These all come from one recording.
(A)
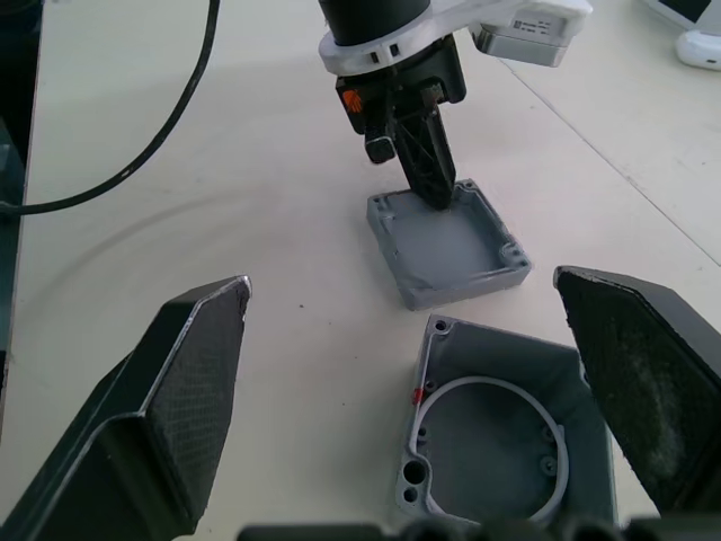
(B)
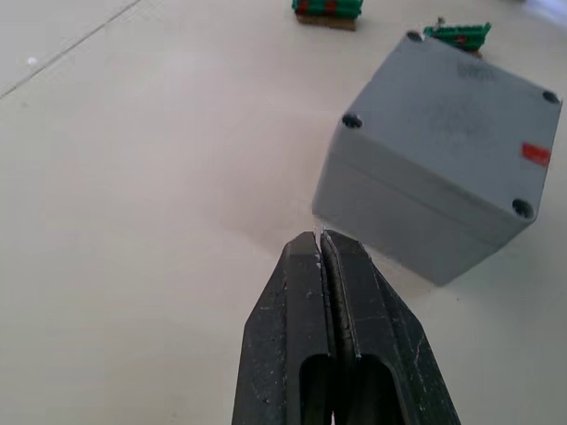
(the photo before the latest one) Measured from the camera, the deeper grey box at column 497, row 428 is 193 millimeters away.
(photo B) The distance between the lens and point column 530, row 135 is 134 millimeters.
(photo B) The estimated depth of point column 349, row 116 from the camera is 127 millimeters.
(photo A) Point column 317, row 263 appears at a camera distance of 251 millimeters.
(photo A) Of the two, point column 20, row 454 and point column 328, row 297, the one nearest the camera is point column 20, row 454.
